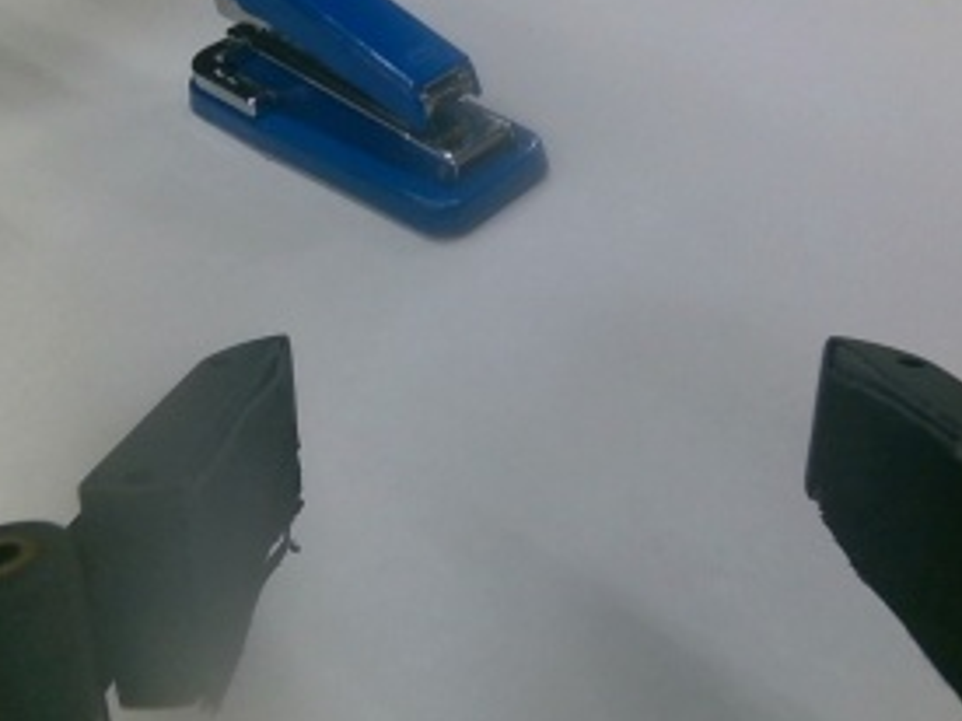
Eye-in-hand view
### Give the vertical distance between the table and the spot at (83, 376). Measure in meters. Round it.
0.00

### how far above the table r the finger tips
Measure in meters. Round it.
0.05

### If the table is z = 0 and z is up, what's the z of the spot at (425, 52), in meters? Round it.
0.04

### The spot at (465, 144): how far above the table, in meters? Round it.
0.02

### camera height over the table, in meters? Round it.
0.14

